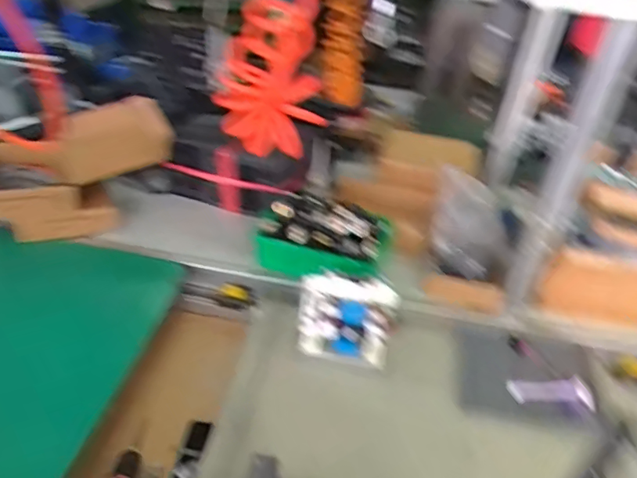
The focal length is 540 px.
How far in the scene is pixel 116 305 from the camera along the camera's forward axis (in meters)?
0.939

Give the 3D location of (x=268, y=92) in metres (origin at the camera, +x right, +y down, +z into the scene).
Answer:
(-0.065, -0.191, 0.700)

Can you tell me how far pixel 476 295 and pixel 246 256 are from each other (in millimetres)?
436

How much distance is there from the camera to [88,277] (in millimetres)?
915

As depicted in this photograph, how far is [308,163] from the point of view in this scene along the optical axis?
1051 mm

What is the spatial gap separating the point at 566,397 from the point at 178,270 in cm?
66.9

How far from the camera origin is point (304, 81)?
0.727 m

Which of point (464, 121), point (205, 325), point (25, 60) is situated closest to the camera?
point (205, 325)

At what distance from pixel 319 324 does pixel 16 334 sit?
1.699 feet

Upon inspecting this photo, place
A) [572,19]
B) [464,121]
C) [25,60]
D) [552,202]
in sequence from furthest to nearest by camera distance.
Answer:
[464,121] > [25,60] > [572,19] > [552,202]

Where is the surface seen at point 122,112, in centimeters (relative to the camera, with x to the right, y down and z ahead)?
(-39.6, -25.5, 108.6)

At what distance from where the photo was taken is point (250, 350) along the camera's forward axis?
2.829 feet

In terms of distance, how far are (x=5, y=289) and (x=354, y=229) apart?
594mm

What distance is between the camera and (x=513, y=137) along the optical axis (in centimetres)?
128.2

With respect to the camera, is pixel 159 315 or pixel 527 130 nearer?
pixel 159 315

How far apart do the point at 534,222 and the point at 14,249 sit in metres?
0.883

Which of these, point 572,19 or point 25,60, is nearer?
point 572,19

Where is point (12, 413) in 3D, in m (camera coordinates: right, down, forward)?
(-0.516, 0.294, 0.907)

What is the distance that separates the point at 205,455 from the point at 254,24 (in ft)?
1.840

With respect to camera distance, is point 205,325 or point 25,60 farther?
point 25,60

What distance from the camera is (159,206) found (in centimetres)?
114.5

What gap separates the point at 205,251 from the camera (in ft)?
3.404

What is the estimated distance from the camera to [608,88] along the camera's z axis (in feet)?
2.448
